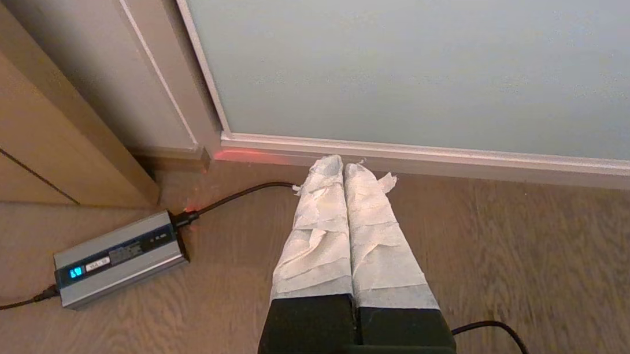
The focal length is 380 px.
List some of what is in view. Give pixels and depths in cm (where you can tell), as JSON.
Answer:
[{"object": "black cable", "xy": [245, 193]}, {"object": "door", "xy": [424, 60], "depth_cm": 53.7}, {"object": "grey box", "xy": [121, 258], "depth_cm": 66.4}]

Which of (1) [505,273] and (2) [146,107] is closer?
(2) [146,107]

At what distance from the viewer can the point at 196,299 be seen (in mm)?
684

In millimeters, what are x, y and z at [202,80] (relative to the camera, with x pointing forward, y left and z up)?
(611, 184, 157)

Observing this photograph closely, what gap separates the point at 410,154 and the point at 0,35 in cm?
64.6

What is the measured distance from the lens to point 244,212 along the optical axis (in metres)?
0.762

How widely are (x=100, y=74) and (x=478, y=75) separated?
0.564 metres

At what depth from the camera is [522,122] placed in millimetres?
658

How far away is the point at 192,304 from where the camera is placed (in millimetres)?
679

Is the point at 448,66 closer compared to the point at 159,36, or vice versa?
the point at 159,36

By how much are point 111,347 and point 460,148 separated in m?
0.752

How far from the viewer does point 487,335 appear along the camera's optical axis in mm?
668

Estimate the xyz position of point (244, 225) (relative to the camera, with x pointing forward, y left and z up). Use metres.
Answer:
(0.750, 0.142, -0.098)

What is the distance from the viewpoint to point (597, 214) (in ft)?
2.546

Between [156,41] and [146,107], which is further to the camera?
[146,107]

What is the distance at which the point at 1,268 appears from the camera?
70.2cm

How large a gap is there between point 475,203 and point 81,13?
745 millimetres

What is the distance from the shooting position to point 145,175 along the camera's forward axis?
0.690 metres
